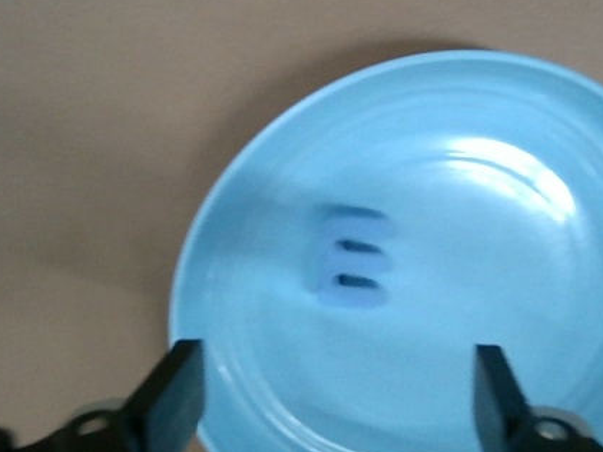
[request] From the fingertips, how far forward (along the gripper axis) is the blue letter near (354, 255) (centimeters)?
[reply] Around 4.3 centimeters to go.
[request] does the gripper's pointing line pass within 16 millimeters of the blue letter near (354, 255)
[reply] No
